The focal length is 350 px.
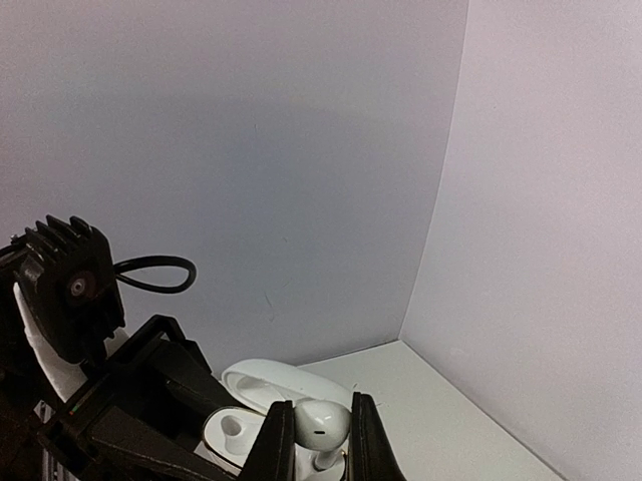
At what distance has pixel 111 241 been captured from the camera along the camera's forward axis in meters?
0.431

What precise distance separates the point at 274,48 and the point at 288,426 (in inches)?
19.08

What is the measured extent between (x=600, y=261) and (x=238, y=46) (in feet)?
2.020

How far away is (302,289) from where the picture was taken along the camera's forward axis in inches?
24.44

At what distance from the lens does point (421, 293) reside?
0.752 m

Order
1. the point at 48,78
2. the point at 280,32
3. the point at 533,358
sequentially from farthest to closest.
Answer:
the point at 533,358
the point at 280,32
the point at 48,78

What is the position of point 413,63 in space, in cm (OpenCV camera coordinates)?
(18.2, -32.5, 55.6)

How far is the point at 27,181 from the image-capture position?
0.343 m

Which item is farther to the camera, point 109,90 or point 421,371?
point 421,371

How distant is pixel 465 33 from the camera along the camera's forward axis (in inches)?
22.68

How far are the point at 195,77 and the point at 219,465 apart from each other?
1.453ft

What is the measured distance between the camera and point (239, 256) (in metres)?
0.537

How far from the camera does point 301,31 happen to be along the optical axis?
445mm

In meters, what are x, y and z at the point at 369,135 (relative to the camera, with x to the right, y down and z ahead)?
(0.096, -0.182, 0.570)

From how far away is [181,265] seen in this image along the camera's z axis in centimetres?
47.9

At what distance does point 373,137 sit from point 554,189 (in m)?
0.323

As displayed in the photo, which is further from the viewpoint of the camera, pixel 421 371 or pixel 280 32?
pixel 421 371

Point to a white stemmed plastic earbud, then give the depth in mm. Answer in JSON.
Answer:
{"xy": [321, 423], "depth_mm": 83}
